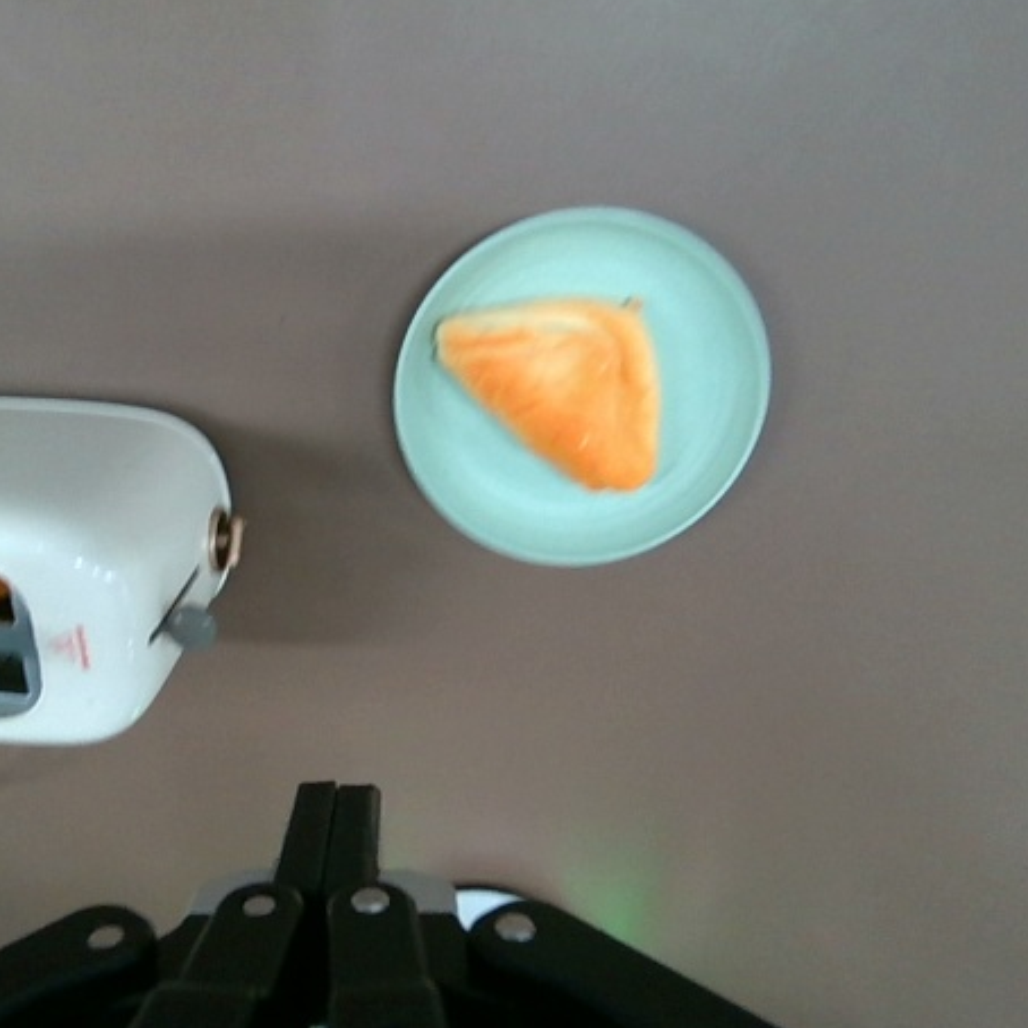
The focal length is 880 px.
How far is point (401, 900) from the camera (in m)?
0.106
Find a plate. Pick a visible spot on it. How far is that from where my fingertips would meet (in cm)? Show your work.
Where the fingertips would meet: pixel (344, 809), depth ≈ 15.5 cm
Plate: pixel (492, 490), depth ≈ 52.0 cm
Forward = object depth - fingertip depth = 52.0 - 15.5 = 36.5 cm
Right of the fingertips ≈ 6.5 cm
Down from the fingertips ≈ -6.5 cm
Straight-line distance = sqrt(forward^2 + right^2 + down^2) = sqrt(36.5^2 + 6.5^2 + (-6.5)^2) = 37.6 cm
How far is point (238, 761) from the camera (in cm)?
63.3
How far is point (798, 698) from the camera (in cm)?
57.2
